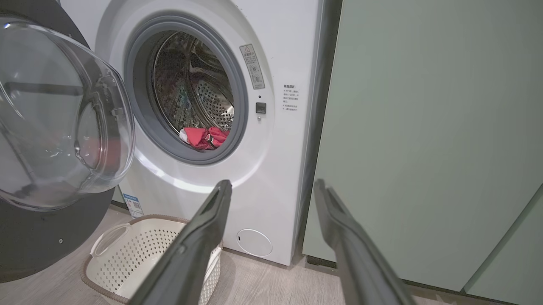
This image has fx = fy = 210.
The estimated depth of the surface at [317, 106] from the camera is 423 mm.
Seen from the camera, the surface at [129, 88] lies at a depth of 530 mm.
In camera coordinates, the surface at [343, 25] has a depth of 339 mm.
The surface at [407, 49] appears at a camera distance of 331 mm.
